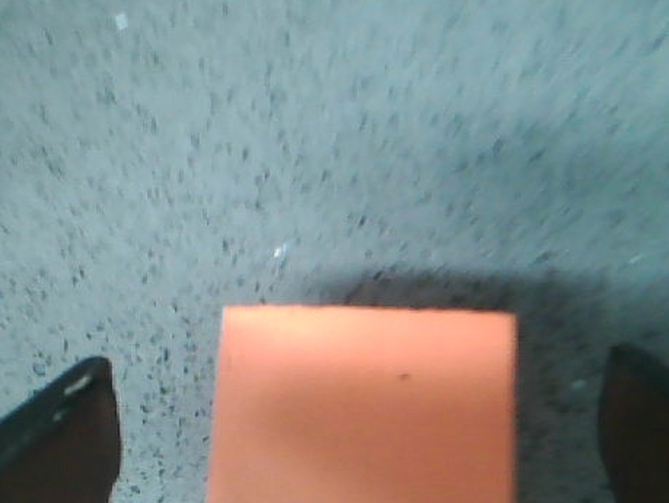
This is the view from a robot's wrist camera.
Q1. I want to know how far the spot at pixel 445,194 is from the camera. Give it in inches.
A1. 8.3 in

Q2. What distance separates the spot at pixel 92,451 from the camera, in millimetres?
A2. 105 mm

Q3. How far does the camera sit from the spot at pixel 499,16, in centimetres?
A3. 22.1 cm

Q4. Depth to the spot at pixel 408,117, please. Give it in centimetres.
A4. 21.8 cm

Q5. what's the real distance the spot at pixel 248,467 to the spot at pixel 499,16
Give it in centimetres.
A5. 15.5 cm

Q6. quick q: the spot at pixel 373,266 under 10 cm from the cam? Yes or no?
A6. no

